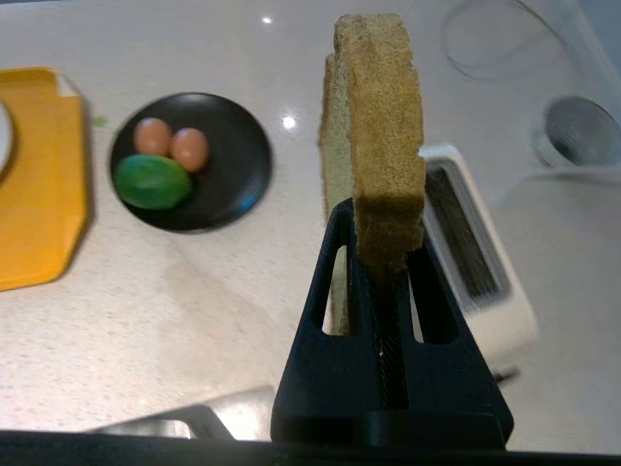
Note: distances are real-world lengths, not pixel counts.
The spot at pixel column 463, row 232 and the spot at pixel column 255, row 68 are 40.9 centimetres apart.
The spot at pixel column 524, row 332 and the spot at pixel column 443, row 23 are 54.5 centimetres apart.
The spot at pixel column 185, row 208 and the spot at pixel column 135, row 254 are 8.1 centimetres apart.
